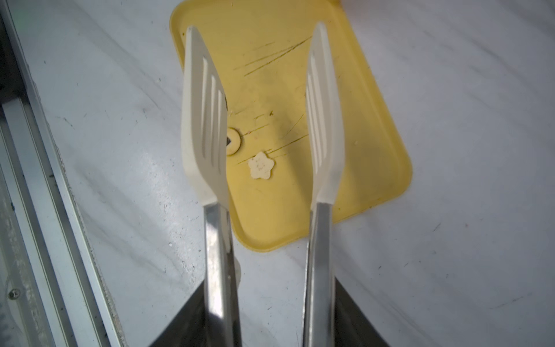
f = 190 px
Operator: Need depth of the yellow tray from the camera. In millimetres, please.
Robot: 256mm
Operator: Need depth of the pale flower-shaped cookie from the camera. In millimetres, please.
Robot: 226mm
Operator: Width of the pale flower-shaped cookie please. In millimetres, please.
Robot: 30mm
